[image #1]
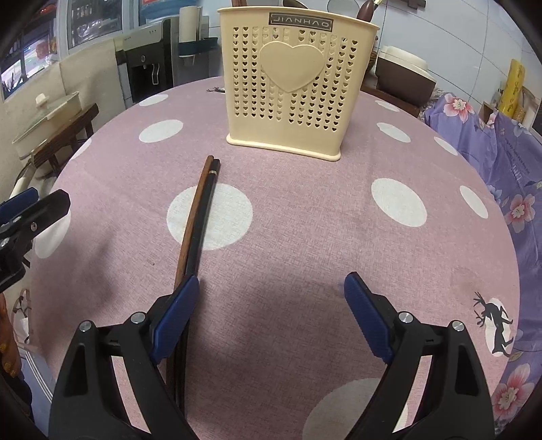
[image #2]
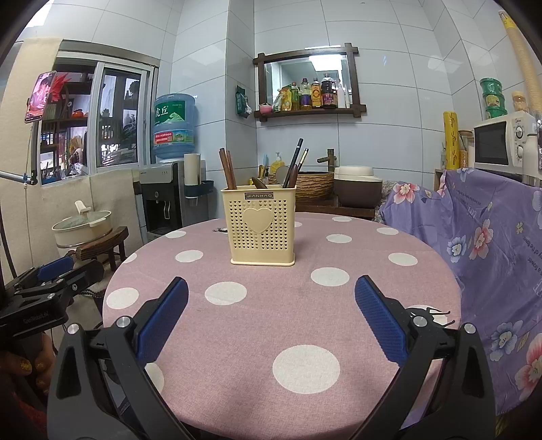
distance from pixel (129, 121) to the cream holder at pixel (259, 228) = 1284 millimetres.
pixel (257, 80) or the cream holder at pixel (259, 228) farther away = Pixel (257, 80).
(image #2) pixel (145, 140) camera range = 1130 millimetres.
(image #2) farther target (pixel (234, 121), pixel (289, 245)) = Pixel (234, 121).
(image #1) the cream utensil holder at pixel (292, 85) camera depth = 163 millimetres.
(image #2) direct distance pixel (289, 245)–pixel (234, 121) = 1052 millimetres.
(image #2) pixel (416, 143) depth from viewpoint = 1073 millimetres.
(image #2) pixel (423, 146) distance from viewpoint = 1056 millimetres.
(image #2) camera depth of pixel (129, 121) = 1026 millimetres.
